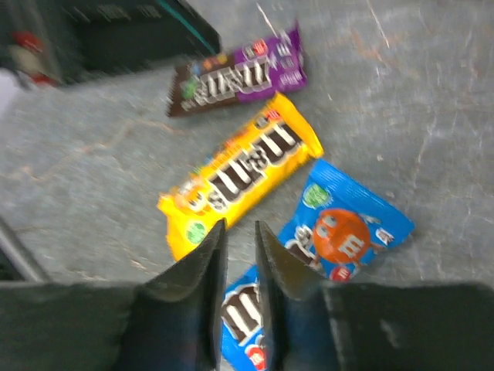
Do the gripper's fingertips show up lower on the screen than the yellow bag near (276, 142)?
yes
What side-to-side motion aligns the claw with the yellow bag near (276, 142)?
right by 24 millimeters
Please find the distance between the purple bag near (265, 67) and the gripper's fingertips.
150 millimeters
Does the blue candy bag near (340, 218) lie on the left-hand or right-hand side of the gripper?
right
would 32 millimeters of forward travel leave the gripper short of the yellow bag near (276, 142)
yes
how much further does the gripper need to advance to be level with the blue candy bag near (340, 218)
14 millimeters
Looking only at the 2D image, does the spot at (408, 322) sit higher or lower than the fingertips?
lower
